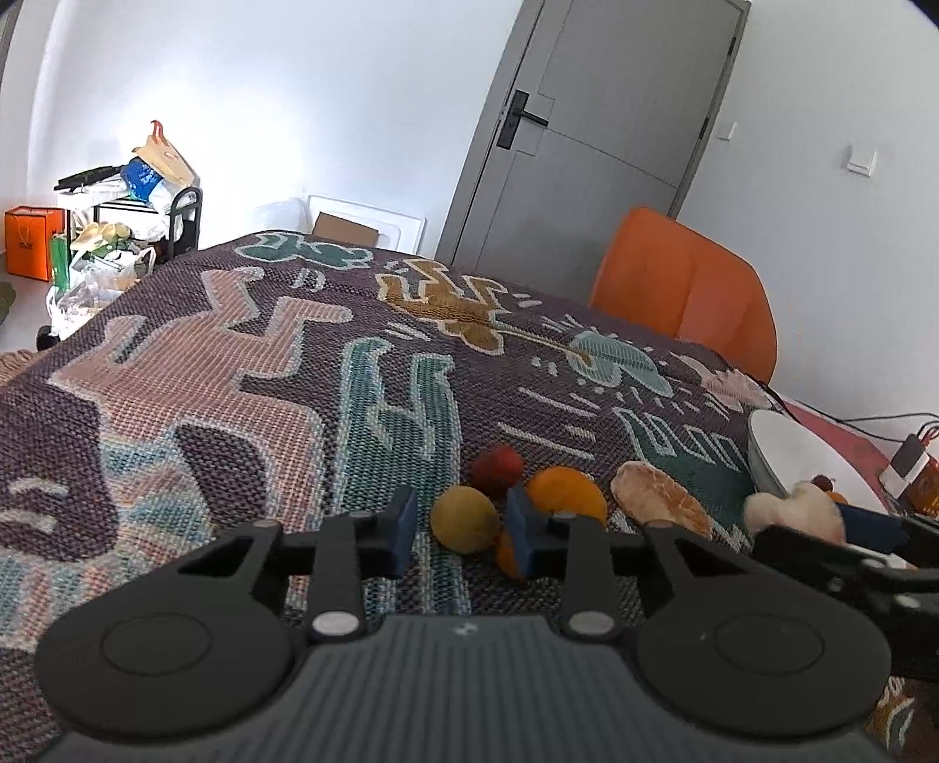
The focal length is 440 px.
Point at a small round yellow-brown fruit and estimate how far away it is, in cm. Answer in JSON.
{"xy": [464, 517], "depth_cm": 16.1}
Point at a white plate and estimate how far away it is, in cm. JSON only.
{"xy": [787, 454], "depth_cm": 31.6}
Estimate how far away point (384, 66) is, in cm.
120.4
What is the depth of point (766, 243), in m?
1.060
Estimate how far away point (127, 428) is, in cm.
15.2
